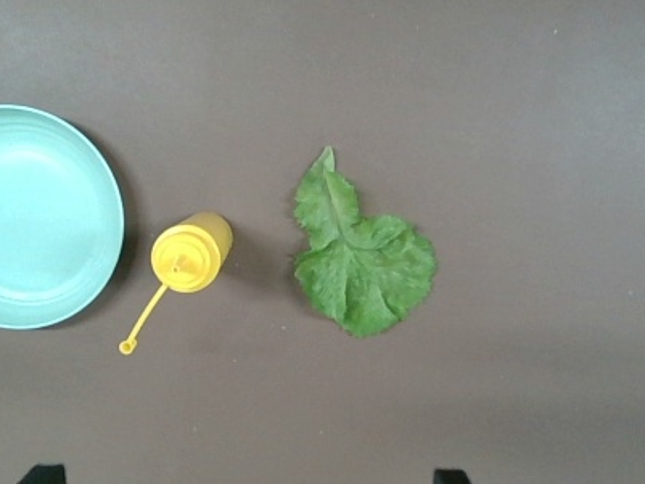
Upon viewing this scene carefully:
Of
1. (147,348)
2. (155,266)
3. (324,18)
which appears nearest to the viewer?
(155,266)

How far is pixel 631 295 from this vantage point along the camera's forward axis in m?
0.581

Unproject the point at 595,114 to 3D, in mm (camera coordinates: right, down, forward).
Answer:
(240, -112, 559)

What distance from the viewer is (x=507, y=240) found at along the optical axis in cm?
57.3

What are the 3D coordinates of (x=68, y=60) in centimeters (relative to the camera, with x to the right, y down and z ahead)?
(-22.5, -16.1, 54.4)

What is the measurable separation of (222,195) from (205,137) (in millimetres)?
54

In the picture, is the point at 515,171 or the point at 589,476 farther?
the point at 589,476

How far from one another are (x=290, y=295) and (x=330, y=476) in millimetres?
185

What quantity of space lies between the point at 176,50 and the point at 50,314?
0.262 meters

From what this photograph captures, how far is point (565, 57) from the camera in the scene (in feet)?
1.809

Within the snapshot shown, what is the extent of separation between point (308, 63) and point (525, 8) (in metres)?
0.192

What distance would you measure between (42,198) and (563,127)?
0.470 meters

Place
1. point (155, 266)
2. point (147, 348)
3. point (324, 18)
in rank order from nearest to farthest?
point (155, 266) < point (324, 18) < point (147, 348)

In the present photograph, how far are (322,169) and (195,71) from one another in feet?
0.463

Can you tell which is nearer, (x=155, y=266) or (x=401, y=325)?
(x=155, y=266)

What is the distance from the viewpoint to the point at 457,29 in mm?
546

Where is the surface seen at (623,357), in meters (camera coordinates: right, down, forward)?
(0.281, 0.109, 0.589)

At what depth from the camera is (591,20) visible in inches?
21.57

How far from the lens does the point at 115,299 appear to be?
0.573 metres

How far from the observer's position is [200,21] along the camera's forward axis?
0.541m

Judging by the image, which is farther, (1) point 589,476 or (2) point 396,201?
(1) point 589,476

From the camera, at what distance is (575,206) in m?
0.569

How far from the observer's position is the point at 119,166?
1.826 feet
